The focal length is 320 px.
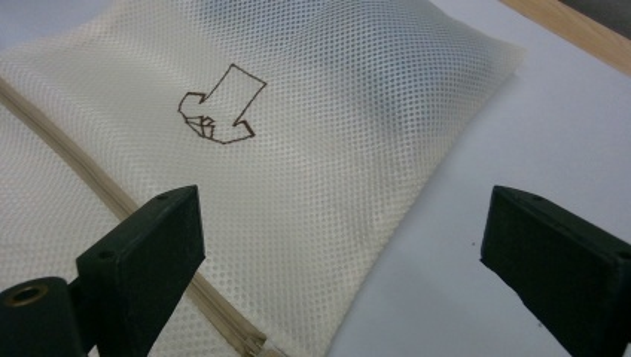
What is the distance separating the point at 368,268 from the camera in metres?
0.191

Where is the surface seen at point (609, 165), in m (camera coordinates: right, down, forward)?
(0.227, -0.009, 0.248)

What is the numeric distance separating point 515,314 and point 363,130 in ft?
0.479

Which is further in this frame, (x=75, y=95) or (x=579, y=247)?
(x=75, y=95)

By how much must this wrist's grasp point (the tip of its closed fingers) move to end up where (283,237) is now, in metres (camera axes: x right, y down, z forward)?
(-0.028, 0.029, 0.083)

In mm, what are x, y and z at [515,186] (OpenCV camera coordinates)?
(144, 6, 231)

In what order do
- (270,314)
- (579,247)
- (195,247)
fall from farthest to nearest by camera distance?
(270,314) > (195,247) > (579,247)

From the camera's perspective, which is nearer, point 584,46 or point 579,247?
point 579,247

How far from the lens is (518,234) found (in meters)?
0.082

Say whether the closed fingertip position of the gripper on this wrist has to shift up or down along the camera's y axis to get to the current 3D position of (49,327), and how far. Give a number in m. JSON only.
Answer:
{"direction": "down", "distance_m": 0.018}

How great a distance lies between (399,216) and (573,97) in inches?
8.20

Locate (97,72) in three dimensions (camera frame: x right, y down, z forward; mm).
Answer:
(-162, -79, 239)

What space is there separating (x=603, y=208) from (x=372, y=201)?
17.1cm

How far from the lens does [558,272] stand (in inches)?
2.82

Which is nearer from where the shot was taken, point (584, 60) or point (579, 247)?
point (579, 247)

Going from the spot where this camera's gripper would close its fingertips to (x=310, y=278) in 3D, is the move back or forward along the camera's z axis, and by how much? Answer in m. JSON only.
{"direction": "forward", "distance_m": 0.074}

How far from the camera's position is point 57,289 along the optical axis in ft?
0.192

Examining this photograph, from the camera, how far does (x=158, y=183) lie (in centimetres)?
20.0

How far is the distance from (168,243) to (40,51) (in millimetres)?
269

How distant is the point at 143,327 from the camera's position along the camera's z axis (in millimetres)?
68

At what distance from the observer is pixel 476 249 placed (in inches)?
8.12

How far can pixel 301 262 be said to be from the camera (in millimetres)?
190

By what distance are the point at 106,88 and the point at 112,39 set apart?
0.170 ft

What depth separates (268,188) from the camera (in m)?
0.210

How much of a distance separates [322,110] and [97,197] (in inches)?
6.03

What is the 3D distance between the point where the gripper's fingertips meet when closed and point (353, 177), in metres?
0.104

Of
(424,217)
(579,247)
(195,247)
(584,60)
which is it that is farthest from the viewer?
(584,60)
